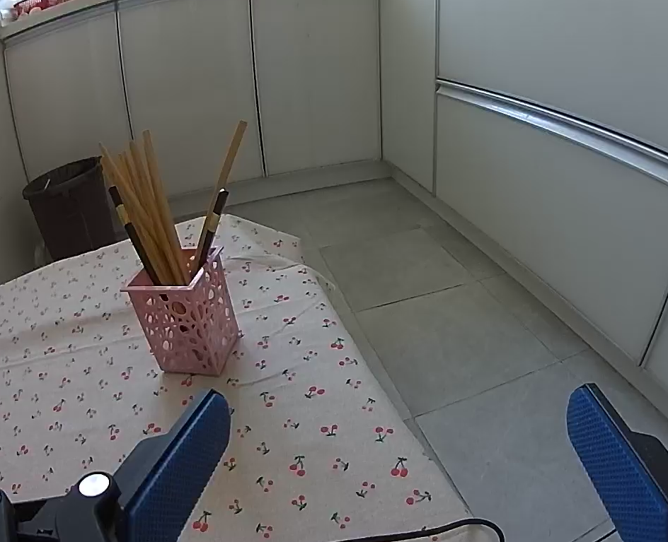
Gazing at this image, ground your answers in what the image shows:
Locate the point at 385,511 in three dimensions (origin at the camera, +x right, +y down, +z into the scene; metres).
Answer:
(0.030, 0.165, 0.265)

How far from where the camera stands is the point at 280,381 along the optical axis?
38.6cm

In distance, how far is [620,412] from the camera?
0.576 meters

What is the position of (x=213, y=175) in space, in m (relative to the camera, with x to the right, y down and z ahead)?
(-0.393, -0.303, 1.345)

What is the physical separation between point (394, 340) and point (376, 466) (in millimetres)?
515

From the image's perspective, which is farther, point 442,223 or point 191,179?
point 191,179

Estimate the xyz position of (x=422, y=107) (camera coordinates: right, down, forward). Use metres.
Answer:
(0.225, -0.439, 1.091)

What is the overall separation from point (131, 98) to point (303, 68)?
0.533 m

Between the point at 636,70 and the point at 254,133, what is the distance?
1104mm

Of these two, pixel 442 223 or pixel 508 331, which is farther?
pixel 442 223

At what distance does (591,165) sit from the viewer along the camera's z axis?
1.872 ft

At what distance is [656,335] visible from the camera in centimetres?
50.1

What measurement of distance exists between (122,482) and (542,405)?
694 mm

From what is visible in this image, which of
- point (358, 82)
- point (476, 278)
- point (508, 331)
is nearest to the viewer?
point (508, 331)

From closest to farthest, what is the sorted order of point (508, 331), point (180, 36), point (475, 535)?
point (475, 535)
point (508, 331)
point (180, 36)

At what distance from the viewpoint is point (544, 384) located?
0.662 meters

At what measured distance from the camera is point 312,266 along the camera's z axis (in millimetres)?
1067

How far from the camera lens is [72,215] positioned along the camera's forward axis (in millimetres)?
992

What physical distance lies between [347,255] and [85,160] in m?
0.845

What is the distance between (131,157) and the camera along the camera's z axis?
1.241 ft

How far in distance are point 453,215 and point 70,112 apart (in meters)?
1.182

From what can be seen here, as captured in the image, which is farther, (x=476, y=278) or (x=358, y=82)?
(x=358, y=82)

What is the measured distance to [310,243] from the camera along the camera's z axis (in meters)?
1.170
